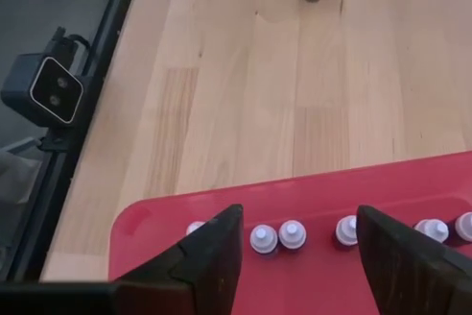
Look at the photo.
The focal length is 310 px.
Query: Gust hitting the small white-capped bottle seen at x=433, y=227 on its outward-facing side: would it move right or left in the photo?
Result: left
Query: The small white-capped bottle seen at x=433, y=227 would linger in the frame longest under a pan in which direction, left or right?
Result: right
